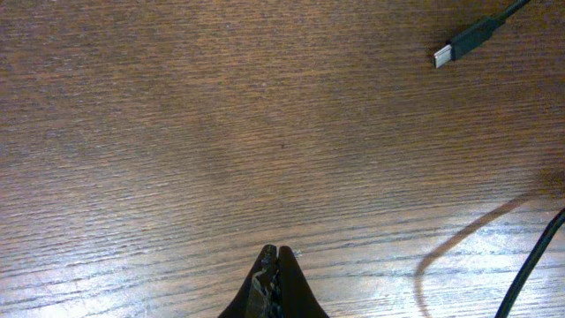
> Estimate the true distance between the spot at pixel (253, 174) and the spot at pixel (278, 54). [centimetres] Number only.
5.1
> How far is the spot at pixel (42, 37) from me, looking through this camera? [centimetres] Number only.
11.0
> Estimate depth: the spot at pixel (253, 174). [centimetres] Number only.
12.6
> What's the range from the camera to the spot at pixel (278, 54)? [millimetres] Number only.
117
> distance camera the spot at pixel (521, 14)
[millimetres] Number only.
119
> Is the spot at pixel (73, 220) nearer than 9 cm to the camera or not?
no
